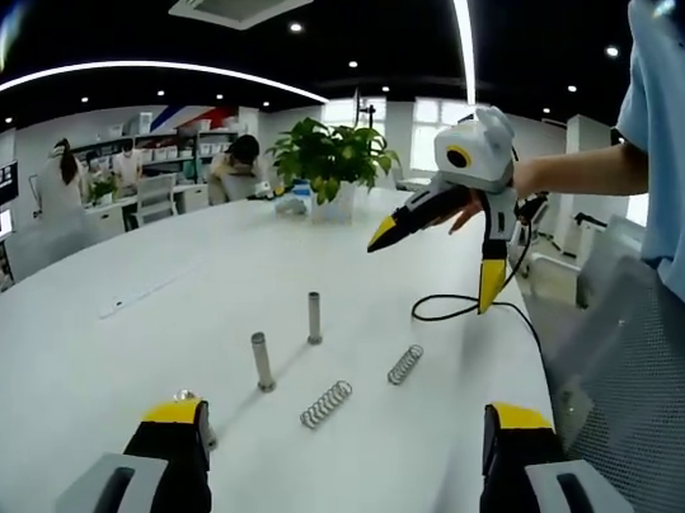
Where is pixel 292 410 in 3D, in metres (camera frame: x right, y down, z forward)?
(-0.042, 0.124, 0.190)

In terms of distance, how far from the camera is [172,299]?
0.350 m

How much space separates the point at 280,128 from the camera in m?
6.276

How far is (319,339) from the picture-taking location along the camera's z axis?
0.280 metres

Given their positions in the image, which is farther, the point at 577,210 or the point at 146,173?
the point at 146,173

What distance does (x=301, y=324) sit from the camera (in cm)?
30.9

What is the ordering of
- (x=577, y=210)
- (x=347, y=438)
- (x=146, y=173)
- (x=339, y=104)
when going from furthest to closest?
(x=339, y=104)
(x=146, y=173)
(x=577, y=210)
(x=347, y=438)

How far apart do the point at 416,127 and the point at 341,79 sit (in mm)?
1819

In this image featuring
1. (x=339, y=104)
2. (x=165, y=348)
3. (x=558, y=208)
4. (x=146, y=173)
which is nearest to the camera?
(x=165, y=348)

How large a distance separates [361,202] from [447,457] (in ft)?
3.792

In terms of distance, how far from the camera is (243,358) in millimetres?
245

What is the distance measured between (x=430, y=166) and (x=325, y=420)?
5.459 metres

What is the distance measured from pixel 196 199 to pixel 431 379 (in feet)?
10.447

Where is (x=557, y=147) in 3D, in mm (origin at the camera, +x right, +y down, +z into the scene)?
(4046, -2231, 3607)

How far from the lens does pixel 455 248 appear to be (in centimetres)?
63.1

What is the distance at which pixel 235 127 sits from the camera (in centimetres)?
539.2

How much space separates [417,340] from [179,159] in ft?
17.071

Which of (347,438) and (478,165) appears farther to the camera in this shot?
(478,165)

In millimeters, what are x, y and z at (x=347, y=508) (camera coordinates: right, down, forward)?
(1, 154, 111)

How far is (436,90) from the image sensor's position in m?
4.398

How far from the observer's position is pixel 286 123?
615.7cm

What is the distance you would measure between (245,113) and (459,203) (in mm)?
7071

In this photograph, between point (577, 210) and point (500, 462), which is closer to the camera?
point (500, 462)
